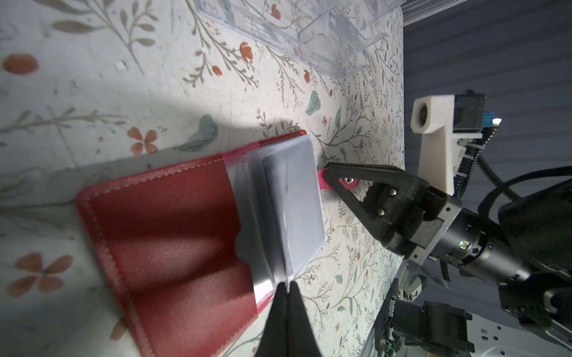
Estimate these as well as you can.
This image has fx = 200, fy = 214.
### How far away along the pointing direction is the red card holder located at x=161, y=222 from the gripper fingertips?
Approx. 0.008 metres

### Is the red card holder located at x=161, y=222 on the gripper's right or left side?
Left

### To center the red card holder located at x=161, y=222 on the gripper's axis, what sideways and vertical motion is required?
Left by 0.055 metres, up by 0.032 metres

